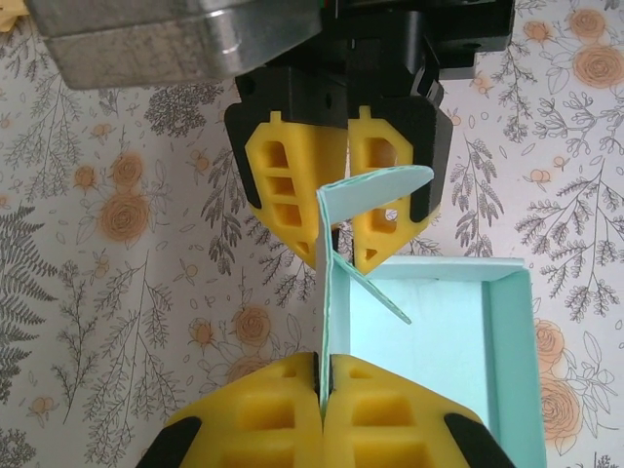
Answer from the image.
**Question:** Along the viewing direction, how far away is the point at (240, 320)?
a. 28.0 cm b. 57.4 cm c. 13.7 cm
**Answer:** a

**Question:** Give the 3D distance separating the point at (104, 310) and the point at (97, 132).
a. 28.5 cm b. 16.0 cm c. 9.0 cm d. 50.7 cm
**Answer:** b

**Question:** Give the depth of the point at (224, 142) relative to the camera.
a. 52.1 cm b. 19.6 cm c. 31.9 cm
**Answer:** c

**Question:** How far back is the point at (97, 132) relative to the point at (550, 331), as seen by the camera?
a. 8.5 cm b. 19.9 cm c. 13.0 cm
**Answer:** a

